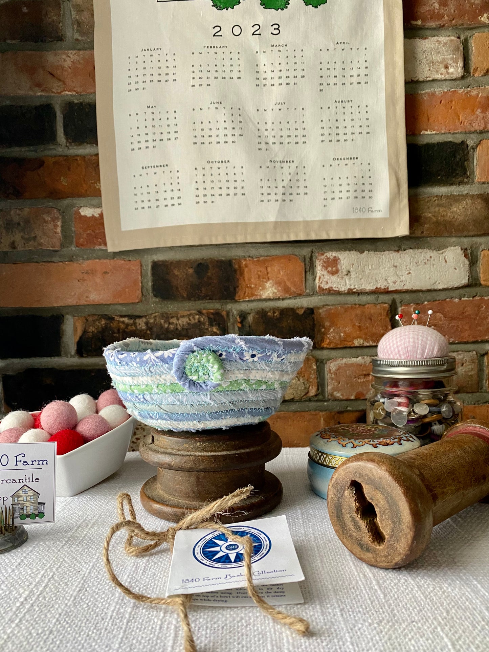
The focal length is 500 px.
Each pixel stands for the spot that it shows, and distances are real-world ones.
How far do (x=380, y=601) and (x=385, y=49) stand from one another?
0.83 meters

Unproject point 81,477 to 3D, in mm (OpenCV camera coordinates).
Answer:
(-213, 198, 656)

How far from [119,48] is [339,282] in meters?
0.55

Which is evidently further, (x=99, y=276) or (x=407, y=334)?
(x=99, y=276)

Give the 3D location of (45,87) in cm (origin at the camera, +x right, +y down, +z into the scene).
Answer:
(-34, -41, 87)

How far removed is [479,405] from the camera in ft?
2.93

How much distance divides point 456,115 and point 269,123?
0.32 metres

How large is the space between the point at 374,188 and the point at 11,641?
78cm

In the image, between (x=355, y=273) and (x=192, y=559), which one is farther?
(x=355, y=273)

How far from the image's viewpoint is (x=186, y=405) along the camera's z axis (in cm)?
53

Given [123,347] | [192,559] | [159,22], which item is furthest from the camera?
[159,22]

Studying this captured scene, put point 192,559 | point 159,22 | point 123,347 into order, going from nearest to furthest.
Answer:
point 192,559
point 123,347
point 159,22

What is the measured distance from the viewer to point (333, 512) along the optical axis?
459 mm

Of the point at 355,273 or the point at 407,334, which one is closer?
the point at 407,334

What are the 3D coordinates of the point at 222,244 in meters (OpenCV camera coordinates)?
(-0.04, -0.14, 0.88)

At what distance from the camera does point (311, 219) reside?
2.83ft

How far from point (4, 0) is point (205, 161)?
442 mm

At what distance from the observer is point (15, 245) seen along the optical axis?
876mm

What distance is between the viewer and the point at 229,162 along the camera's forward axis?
2.80 ft

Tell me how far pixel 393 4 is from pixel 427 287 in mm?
477

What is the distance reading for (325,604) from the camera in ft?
1.30

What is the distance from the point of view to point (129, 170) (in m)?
0.86

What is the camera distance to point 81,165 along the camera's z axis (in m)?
0.88
